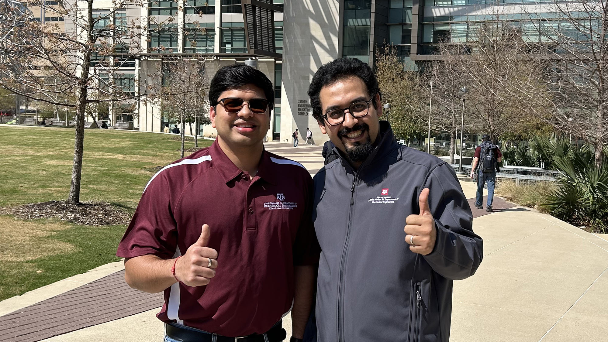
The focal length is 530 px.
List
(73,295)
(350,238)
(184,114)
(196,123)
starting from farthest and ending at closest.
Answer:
1. (196,123)
2. (184,114)
3. (73,295)
4. (350,238)

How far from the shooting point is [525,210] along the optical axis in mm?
14492

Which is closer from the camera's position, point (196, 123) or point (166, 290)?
point (166, 290)

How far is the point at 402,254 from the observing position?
2.42 meters

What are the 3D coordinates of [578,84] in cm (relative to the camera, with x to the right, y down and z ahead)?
(748, -235, 1445)

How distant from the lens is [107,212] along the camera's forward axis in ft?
37.3

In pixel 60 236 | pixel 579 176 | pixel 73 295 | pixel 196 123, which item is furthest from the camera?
pixel 196 123

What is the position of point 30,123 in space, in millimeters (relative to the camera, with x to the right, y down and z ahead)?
(-34834, -6106, 67562)

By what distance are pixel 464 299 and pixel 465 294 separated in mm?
204

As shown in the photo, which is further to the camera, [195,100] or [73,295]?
[195,100]

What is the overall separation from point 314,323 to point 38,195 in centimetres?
1333

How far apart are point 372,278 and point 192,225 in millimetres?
864

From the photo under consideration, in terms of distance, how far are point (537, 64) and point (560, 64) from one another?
3553 millimetres

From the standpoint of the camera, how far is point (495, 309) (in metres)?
6.27

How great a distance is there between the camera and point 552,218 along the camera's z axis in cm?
1300

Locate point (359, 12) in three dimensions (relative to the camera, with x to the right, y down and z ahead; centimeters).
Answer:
(562, -1599, 5334)

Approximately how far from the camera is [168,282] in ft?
7.45

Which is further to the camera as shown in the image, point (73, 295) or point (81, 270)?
point (81, 270)

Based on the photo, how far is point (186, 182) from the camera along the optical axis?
249cm

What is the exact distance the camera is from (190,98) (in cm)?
3003

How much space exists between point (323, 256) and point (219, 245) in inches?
21.3

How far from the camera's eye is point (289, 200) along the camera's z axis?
2.66 m

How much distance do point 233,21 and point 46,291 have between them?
55.1 metres
